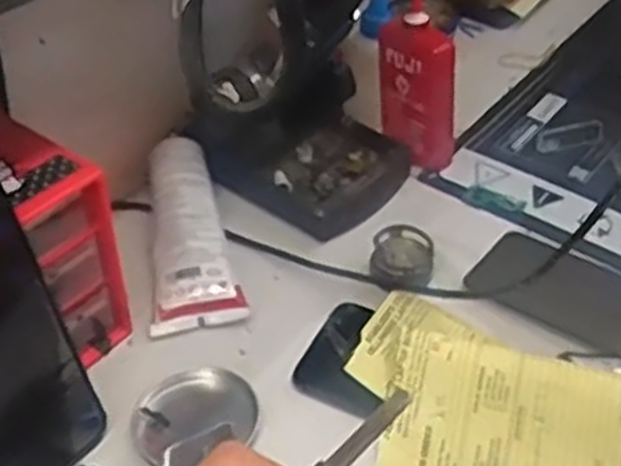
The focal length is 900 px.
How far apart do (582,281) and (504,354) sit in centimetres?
12.0

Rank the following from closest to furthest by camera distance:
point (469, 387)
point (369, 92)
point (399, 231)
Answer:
point (469, 387) < point (399, 231) < point (369, 92)

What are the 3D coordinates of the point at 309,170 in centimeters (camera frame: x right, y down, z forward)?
(-0.1, -4.3, 61.9)

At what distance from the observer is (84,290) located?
1.664ft

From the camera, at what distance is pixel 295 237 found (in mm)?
605

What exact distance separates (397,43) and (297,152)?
105 mm

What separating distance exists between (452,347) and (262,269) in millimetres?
145

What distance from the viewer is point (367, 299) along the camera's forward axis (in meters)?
0.535

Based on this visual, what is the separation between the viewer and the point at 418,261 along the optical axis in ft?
1.821

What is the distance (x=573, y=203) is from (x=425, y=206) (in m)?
0.101

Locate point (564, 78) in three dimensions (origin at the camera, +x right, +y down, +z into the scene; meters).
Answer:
(0.212, -0.130, 0.734)

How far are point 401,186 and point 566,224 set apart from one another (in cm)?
11.6

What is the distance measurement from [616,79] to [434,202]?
22.3 centimetres

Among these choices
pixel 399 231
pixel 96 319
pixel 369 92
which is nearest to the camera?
pixel 96 319

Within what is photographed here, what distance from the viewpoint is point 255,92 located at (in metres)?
0.566

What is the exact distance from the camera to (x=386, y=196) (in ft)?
1.983

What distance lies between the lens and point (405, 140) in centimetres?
63.9

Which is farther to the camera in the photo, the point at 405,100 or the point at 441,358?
the point at 405,100

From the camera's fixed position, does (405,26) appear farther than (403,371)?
Yes

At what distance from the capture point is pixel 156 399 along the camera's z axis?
19.08 inches

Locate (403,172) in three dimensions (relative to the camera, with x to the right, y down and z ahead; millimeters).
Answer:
(65, -42, 623)

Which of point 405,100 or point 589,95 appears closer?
point 405,100

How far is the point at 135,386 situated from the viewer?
49.4 cm
